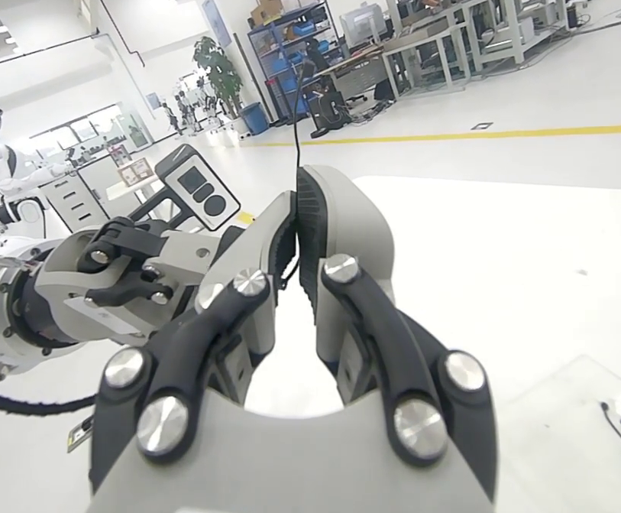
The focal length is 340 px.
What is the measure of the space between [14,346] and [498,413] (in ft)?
1.19

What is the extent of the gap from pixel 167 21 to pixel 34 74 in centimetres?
255.4

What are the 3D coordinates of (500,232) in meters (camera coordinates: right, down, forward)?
(0.266, -0.040, 0.490)

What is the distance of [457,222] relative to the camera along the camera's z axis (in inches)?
21.45

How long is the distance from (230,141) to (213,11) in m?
1.98

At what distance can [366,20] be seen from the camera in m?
3.76

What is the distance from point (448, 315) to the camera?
1.366 feet

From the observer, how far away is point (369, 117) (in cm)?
387.5

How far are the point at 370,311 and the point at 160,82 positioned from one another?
7350mm

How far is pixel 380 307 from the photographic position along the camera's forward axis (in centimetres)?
8.1

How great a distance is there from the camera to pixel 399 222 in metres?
0.61

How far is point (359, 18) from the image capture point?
147.57 inches

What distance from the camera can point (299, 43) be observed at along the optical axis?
4276 millimetres

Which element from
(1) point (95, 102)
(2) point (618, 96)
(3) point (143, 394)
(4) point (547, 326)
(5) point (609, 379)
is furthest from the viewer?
(1) point (95, 102)

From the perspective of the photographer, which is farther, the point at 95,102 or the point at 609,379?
the point at 95,102

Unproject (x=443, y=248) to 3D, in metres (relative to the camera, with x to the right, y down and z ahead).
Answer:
(0.193, -0.017, 0.511)

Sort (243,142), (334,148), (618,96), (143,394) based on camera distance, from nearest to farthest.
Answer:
(143,394) → (618,96) → (334,148) → (243,142)

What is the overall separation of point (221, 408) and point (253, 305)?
0.02 m

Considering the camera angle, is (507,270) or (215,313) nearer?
(215,313)

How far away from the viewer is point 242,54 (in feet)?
14.38

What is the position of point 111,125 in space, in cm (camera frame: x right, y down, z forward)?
(-376.8, -247.0, 588.3)

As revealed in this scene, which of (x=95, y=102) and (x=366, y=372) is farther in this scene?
(x=95, y=102)

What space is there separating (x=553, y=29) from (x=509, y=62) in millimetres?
476
